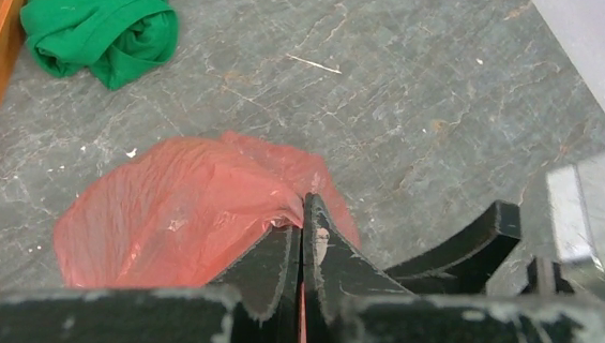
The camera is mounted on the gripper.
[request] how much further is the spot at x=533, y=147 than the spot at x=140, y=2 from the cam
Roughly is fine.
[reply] In this image, the spot at x=533, y=147 is behind the spot at x=140, y=2 by roughly 131 mm.
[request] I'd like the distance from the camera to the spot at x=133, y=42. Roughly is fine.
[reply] The spot at x=133, y=42 is at a depth of 459 mm.
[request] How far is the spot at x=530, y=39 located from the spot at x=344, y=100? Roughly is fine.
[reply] In the real scene, the spot at x=530, y=39 and the spot at x=344, y=100 are separated by 311 mm, point to point.
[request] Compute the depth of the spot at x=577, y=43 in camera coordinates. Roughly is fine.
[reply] The spot at x=577, y=43 has a depth from the camera of 651 mm.
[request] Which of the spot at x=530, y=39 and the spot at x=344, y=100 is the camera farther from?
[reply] Depth comparison of the spot at x=530, y=39 and the spot at x=344, y=100: the farther is the spot at x=530, y=39.
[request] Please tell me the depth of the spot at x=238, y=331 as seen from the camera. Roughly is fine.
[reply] The spot at x=238, y=331 has a depth from the camera of 38 mm.
